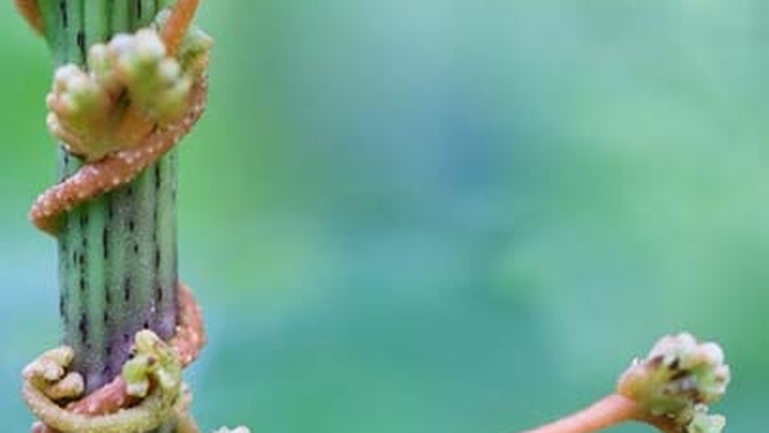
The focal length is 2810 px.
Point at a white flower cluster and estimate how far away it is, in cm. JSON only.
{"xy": [122, 92], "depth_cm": 15.9}
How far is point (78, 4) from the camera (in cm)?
16.6
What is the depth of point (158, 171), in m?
0.17
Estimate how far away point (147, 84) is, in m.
0.15
